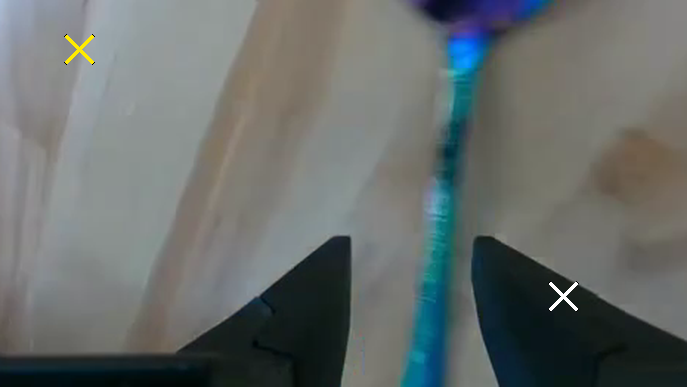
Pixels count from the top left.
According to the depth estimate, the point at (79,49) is 14.6 centimeters from the camera.
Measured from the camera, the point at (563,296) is 7.4 centimeters away.
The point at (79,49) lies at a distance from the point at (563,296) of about 14.8 centimeters.
